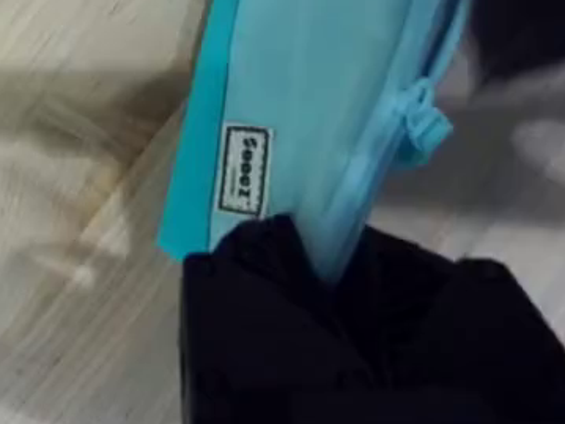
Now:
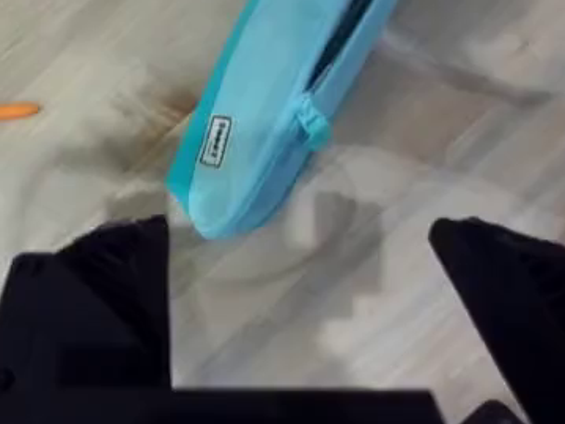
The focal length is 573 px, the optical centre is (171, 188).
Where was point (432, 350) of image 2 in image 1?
hidden
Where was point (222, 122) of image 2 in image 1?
[250, 137]
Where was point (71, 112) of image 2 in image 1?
out of view
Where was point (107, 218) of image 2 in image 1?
[69, 309]
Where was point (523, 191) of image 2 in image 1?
out of view
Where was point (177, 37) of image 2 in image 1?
[125, 0]
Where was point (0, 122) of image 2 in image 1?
out of view
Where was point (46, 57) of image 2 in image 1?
out of view
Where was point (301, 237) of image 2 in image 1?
hidden
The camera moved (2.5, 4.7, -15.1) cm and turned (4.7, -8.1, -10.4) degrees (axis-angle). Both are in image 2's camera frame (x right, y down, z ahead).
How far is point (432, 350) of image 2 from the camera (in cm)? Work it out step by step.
Match in image 1: hidden, so can't triangulate
Estimated depth ≈ 40.0 cm
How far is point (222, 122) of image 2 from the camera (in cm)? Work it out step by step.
Match in image 1: (250, 137)
Lens distortion: small
Without the rotation = (250, 137) rotated by (-4.7, 8.1, 10.4) degrees = (338, 206)
Disparity in x = 338 - 222 = 116 px
Pixels from centre = 338 - 171 = 167 px
Depth = (focal length · move right - pixels from centre · move ahead) / disparity = (573 · 2.5 - 167 · (-15.1)) / 116 = (1432.5 - (-2521.7)) / 116 = 3954.2 / 116 = 34.1 cm
